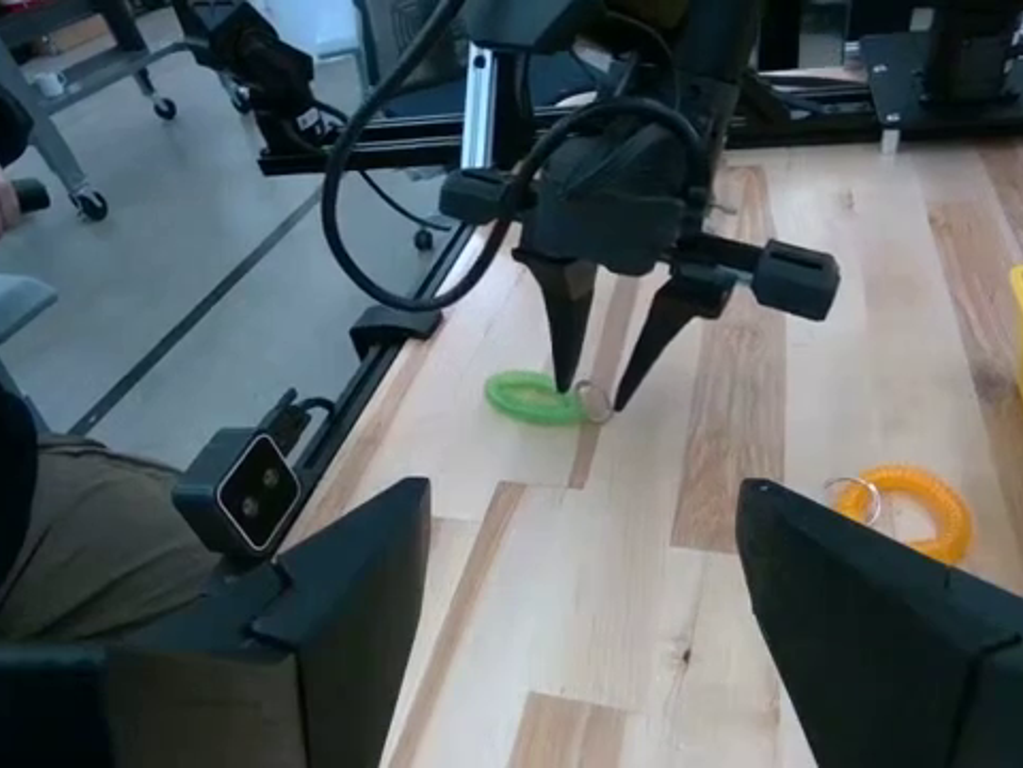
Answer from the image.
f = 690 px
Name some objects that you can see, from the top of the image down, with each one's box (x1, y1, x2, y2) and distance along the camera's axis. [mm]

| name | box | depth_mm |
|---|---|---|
| black square camera | [173, 429, 303, 559] | 311 |
| orange coil wristband | [835, 465, 972, 565] | 284 |

